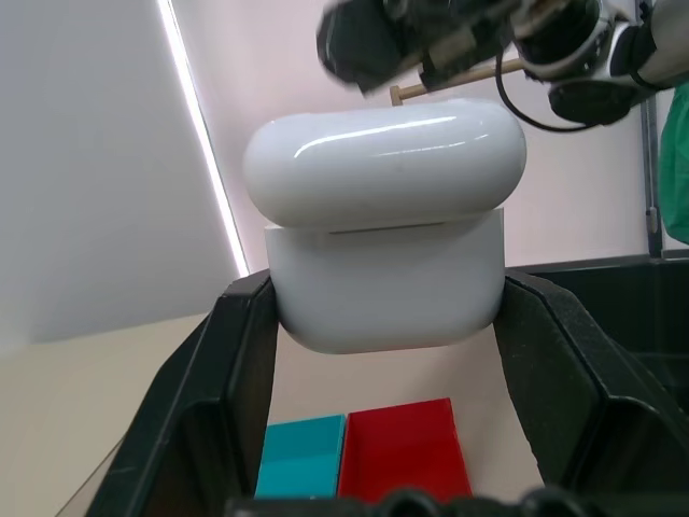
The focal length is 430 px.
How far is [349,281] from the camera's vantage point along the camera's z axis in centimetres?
8.4

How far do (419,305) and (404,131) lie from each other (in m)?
0.034

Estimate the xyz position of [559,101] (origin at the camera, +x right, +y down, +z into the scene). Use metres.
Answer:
(0.173, -0.130, 0.338)

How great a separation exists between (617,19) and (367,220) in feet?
1.114

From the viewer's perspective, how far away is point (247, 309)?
0.076m

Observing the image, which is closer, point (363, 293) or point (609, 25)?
point (363, 293)

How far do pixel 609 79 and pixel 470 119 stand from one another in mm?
321

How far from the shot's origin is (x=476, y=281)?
0.083 metres

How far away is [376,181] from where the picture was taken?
0.071 meters

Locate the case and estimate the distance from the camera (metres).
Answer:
[385, 280], 0.084 metres

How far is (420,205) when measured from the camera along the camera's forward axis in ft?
0.240

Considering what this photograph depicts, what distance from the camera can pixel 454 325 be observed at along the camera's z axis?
0.280 feet

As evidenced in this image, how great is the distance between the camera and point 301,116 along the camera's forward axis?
0.076m

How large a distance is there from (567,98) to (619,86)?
1.38 inches

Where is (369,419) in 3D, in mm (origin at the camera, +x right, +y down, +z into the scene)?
(17, 109, 296)

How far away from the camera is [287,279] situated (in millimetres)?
85

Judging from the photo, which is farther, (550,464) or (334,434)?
(334,434)
